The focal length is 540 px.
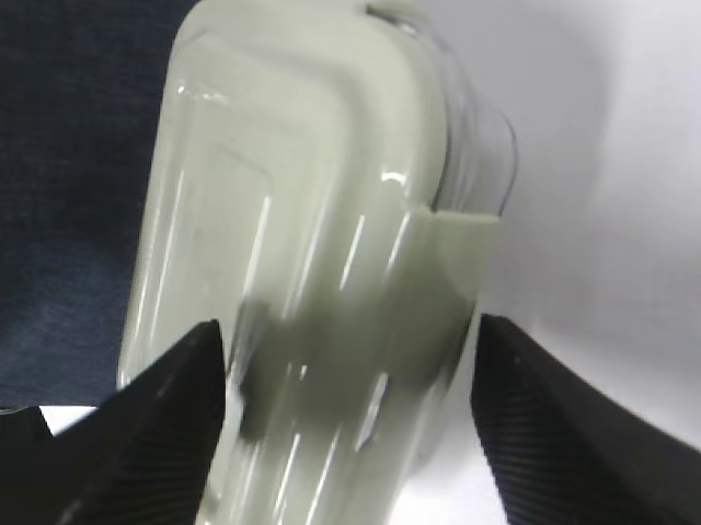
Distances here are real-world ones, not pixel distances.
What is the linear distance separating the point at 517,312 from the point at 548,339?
0.034 feet

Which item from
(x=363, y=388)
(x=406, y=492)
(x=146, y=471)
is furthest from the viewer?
(x=406, y=492)

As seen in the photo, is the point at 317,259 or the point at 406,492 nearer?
the point at 317,259

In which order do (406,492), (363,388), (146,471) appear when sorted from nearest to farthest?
(146,471), (363,388), (406,492)

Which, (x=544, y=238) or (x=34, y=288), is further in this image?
(x=34, y=288)

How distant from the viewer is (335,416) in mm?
108

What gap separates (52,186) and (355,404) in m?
0.14

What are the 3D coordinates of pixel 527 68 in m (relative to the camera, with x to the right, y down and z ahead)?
(0.045, -0.045, 0.139)

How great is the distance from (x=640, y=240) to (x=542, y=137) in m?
0.03

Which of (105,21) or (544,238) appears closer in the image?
(544,238)

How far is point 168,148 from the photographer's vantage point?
0.493 ft

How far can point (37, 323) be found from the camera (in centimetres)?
20.5

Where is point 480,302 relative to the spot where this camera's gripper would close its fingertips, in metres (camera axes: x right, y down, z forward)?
(0.037, -0.009, 0.029)

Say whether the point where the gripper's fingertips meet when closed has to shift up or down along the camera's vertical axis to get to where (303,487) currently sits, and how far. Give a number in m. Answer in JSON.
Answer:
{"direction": "down", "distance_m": 0.027}

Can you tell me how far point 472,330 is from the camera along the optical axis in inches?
5.89

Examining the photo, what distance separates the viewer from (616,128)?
0.12m

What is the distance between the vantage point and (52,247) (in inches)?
7.61

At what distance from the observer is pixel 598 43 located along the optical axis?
0.412ft

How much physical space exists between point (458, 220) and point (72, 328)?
17.6 centimetres

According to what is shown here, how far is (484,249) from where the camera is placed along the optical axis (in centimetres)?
10.7

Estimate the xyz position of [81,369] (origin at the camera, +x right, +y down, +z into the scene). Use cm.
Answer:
(-11.4, 5.3, 22.7)

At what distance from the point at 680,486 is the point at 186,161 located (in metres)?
0.13

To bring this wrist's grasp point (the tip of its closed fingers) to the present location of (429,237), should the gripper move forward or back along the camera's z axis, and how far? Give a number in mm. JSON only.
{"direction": "back", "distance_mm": 24}

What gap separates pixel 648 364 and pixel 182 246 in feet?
0.39

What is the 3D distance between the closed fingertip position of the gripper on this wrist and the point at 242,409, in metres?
0.03

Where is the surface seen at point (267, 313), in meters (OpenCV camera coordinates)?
(-0.019, 0.016, 0.118)

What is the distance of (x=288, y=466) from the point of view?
0.380ft
